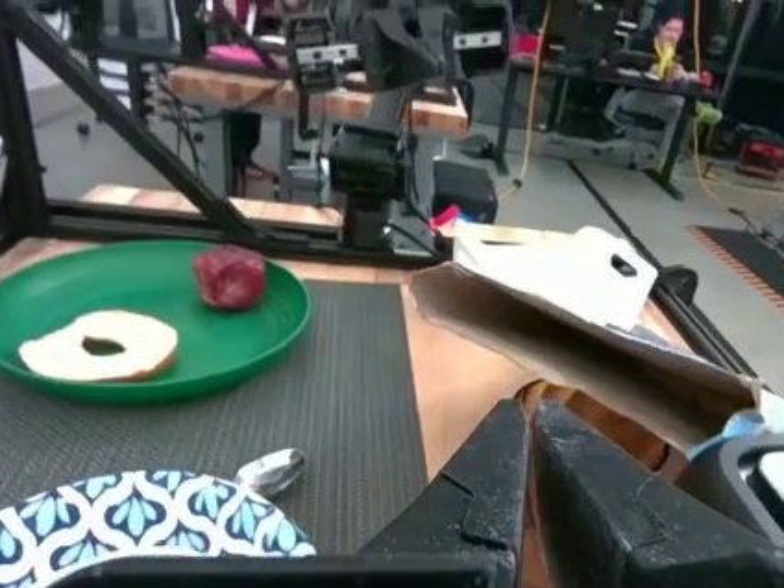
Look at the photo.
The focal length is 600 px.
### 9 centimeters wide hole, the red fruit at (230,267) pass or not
yes

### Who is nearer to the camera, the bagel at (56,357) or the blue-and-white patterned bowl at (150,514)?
the blue-and-white patterned bowl

